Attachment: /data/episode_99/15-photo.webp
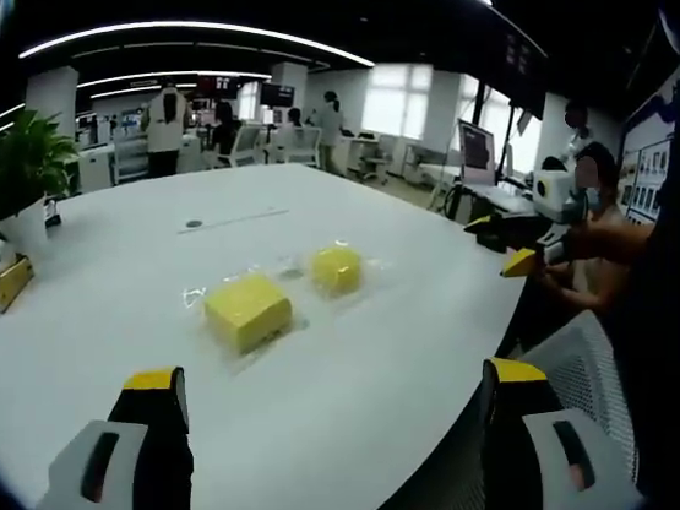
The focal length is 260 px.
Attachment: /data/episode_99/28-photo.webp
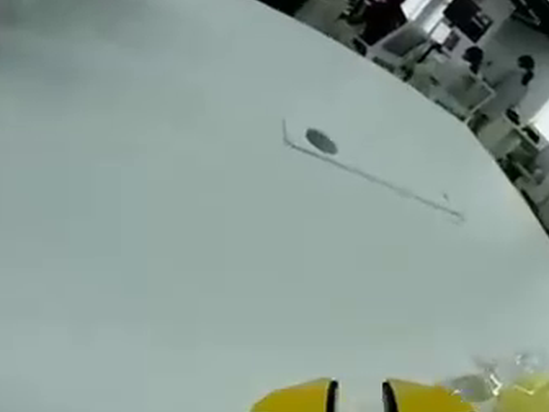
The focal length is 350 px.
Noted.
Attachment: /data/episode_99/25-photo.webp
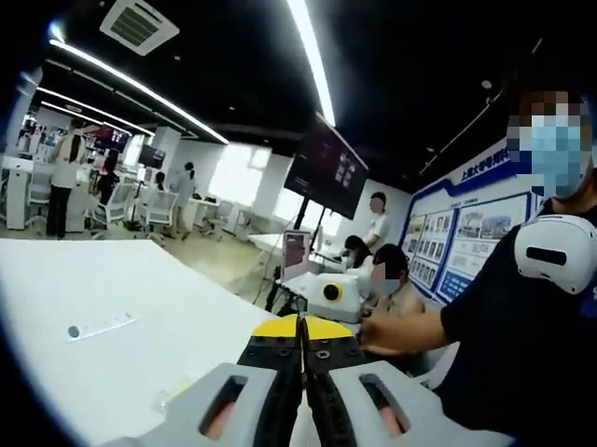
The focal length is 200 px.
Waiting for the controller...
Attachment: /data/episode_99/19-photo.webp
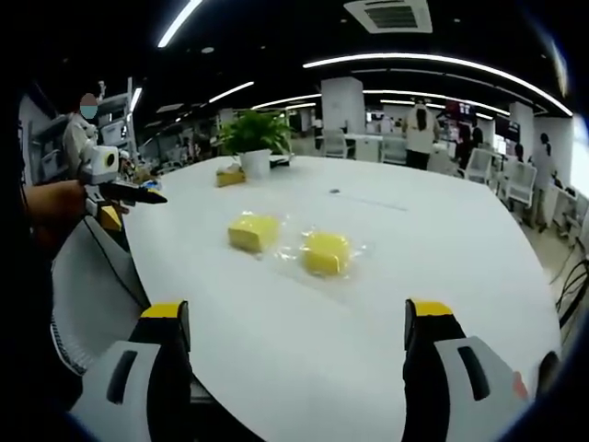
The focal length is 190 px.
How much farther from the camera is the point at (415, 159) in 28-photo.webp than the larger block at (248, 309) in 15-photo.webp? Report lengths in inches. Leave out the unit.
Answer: 9.2
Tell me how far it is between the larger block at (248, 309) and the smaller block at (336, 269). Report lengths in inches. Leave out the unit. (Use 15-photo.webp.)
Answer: 6.1
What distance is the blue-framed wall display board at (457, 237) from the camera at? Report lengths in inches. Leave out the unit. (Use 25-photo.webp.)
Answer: 70.0
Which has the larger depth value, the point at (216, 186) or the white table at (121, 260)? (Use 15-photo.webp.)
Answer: point at (216, 186)
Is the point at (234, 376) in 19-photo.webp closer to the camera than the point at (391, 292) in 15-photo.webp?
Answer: yes
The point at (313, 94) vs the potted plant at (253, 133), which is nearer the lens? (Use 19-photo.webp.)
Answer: potted plant at (253, 133)
